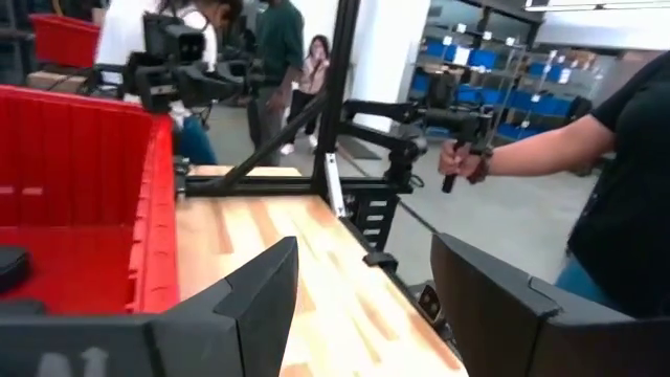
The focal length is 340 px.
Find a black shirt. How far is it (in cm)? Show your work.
Location: (620, 240)
Edges: (619, 90), (619, 304)
Size in the image = 304 - 90 = 214 px
Real size: about 44.6 cm
Distance from the camera = focal length * real size / size in the image = 340 * 44.6 / 214 = 70.9 cm
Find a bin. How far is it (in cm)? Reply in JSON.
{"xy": [87, 183], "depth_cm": 51.3}
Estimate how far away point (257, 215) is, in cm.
69.6
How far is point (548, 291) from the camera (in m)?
0.067
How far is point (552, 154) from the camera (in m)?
0.750
